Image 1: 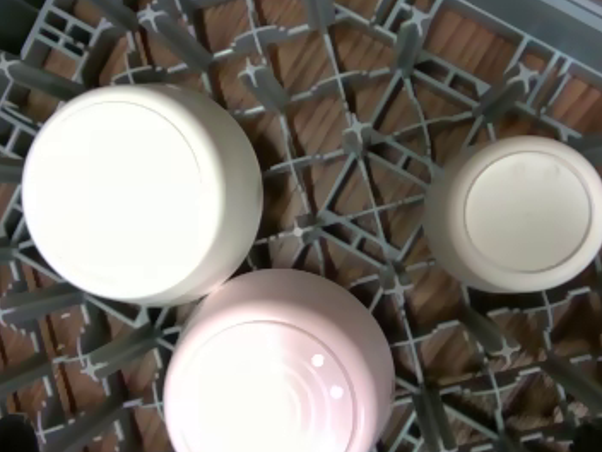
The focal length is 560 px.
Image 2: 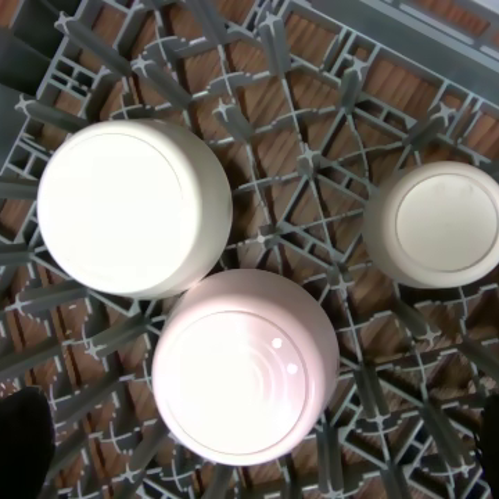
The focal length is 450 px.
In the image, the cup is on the left.
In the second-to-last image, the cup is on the left.
